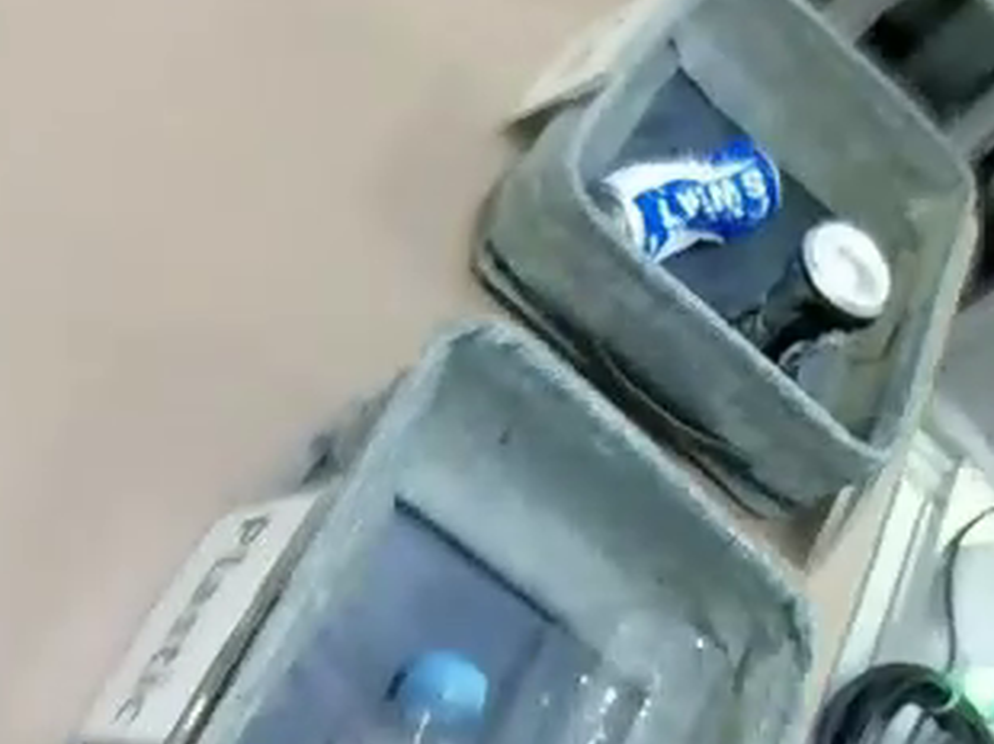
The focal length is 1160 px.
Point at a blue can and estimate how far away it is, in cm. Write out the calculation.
Location: (684, 200)
Endpoints: (683, 159), (708, 243)
Size in the image = √((708 − 683)² + (243 − 159)²) = 88 px
Actual size ≈ 4.7 cm
Depth = focal length × actual size ÷ size in the image = 1160 × 4.7 ÷ 88 = 62.0 cm
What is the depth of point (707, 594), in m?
0.512
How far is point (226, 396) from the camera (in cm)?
48.0
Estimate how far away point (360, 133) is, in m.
0.560
